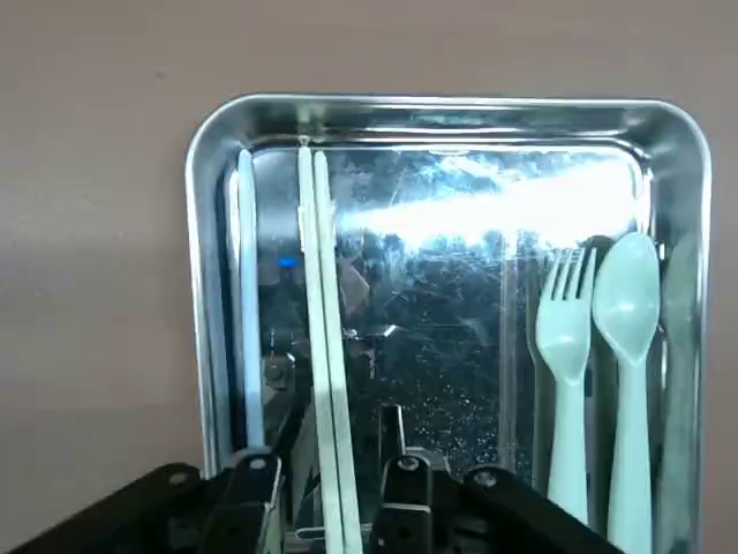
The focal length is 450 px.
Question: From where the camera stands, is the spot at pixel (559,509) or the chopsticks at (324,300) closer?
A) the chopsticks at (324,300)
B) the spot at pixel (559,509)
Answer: B

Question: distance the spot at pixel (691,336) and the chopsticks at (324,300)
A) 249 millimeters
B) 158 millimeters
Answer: B

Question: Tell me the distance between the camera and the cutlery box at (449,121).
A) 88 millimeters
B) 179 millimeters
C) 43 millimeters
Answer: B

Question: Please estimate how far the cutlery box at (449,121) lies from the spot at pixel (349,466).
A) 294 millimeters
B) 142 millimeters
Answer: B

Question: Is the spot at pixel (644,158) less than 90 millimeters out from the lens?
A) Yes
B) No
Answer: B

